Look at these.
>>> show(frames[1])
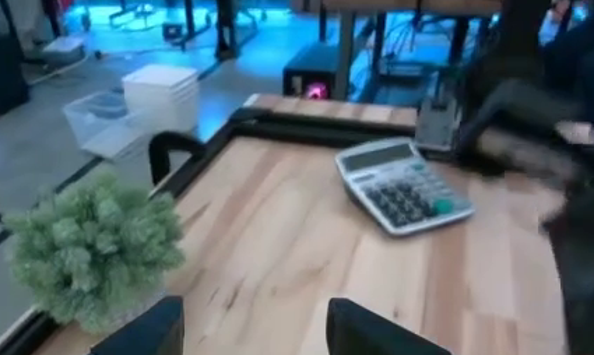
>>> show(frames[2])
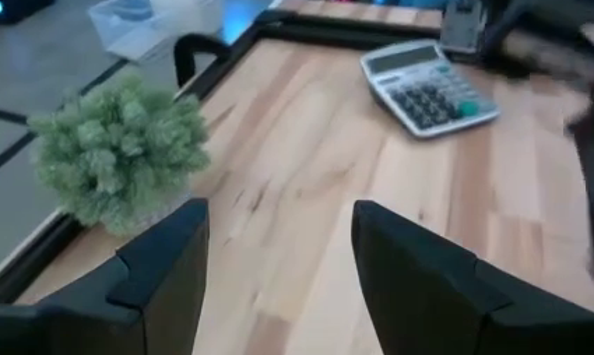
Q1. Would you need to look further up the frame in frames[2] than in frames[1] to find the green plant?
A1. yes

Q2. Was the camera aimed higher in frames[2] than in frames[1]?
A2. no

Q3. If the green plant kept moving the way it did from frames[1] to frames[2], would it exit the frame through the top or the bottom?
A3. the top

